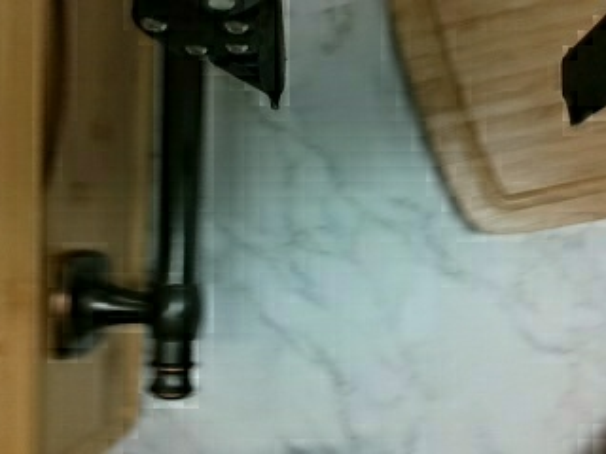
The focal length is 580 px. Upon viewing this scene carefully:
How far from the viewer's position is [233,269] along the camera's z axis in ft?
1.221

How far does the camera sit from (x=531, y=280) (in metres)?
0.351

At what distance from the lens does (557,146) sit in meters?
0.334

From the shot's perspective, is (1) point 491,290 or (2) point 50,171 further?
(1) point 491,290

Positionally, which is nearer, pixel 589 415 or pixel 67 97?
pixel 67 97

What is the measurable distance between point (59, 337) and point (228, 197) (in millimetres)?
140

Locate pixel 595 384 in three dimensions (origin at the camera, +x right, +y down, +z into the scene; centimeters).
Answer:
(17.3, 9.4, 34.8)

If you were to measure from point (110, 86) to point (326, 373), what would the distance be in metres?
0.211

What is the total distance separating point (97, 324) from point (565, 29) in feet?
0.980

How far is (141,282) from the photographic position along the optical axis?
1.204 feet

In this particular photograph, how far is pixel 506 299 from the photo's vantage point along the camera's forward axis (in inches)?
13.91

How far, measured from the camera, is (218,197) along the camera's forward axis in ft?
1.224

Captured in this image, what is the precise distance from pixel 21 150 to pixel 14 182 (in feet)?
0.046

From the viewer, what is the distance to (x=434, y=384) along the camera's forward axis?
14.11 inches

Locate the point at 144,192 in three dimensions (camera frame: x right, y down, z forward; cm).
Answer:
(-9.9, -2.2, 36.8)

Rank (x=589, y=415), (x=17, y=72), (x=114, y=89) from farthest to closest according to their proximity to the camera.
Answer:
(x=589, y=415), (x=114, y=89), (x=17, y=72)

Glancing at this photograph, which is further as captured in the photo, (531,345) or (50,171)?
(531,345)

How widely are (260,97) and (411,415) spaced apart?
0.718ft

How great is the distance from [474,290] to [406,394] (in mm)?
76

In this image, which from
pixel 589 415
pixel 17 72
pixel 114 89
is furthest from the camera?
pixel 589 415

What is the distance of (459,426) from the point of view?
0.357m

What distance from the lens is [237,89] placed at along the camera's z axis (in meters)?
0.372

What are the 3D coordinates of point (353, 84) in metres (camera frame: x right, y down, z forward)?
(0.031, -0.089, 0.363)
